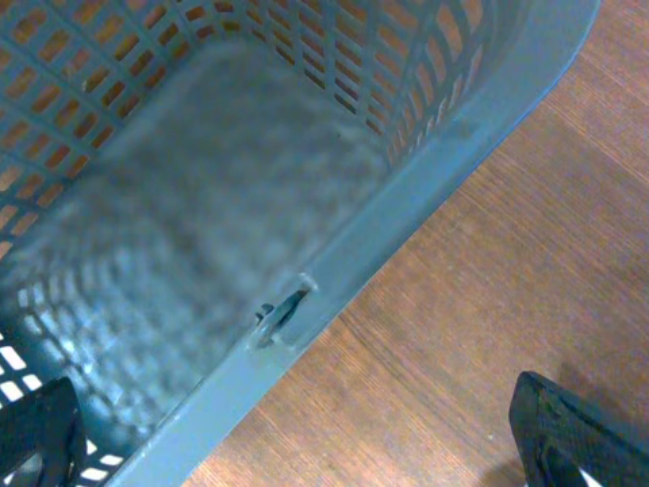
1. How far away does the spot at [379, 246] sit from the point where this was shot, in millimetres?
139
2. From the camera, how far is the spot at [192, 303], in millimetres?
386
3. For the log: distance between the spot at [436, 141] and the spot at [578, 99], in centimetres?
34.4
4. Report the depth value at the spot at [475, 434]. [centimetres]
37.9
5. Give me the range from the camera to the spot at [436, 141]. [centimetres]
14.2
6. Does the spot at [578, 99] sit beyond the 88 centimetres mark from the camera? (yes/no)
No
